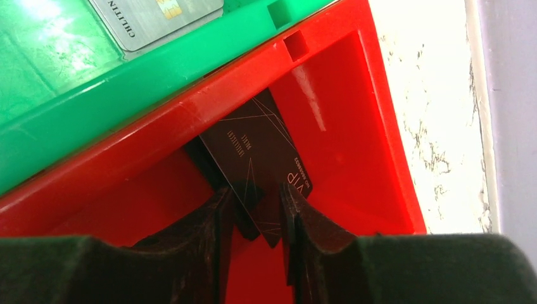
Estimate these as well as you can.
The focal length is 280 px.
The lateral correction needed for the orange slotted desk organiser at 347,125 is to the right.
Measured from the camera, the orange slotted desk organiser at 347,125 is 119 millimetres away.
